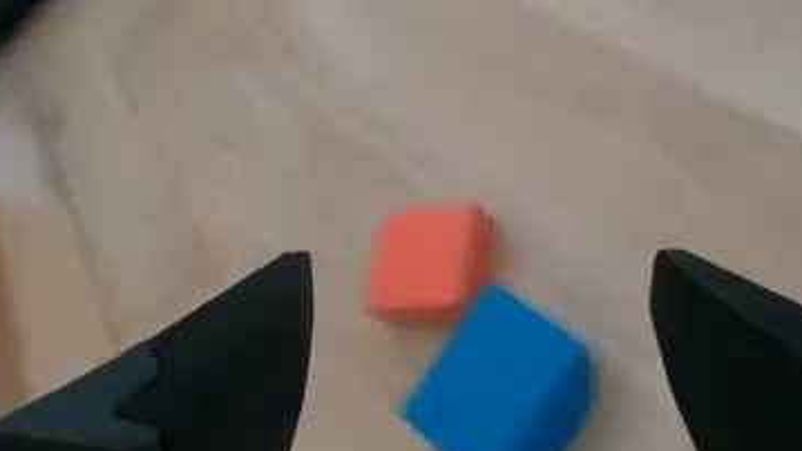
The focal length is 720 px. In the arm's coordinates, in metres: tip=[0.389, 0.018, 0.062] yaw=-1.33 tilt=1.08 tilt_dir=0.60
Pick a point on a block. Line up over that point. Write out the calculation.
Block: pixel (499, 405)
Where the gripper would land: (642, 399)
Offset right in the picture ≈ -0.024 m
Offset up in the picture ≈ -0.002 m
Picture right, in the arm's axes = (cos(yaw), sin(yaw)) = (cos(-1.33), sin(-1.33)) = (0.238, -0.971)
Picture up, in the arm's axes = (-sin(yaw), cos(yaw)) = (0.971, 0.238)
Move = offset right × picture right + offset up × picture up = -0.024 × (0.238, -0.971) + (-0.002) × (0.971, 0.238) = (-0.008, 0.023) m
New position = tip + move = (0.389, 0.018) + (-0.008, 0.023) = (0.381, 0.041) m
Distance to move = √((-0.008)² + 0.023²) = 0.024 m
Lined up before the move (within 0.02 m)? 0.024 ≥ 0.02, so no
